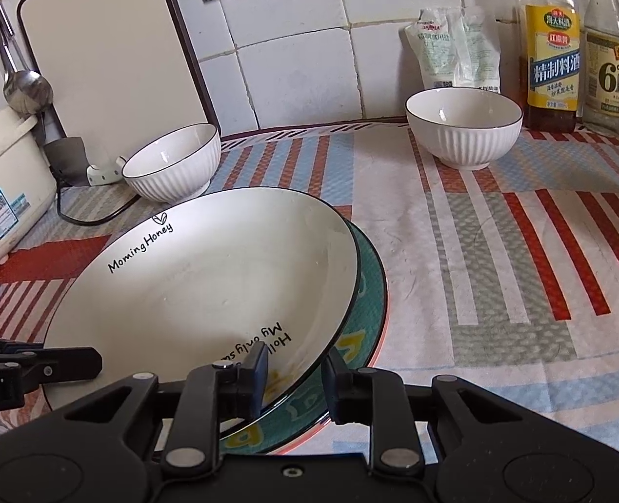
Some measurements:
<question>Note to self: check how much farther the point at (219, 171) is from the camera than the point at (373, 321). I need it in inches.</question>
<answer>11.2 in.</answer>
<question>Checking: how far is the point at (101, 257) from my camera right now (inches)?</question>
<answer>8.9 in.</answer>
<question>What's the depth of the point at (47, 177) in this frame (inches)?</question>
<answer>19.3 in.</answer>
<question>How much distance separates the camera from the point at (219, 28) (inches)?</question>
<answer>15.9 in.</answer>
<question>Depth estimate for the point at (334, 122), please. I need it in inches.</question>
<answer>19.1 in.</answer>
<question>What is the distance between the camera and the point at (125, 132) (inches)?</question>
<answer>18.5 in.</answer>
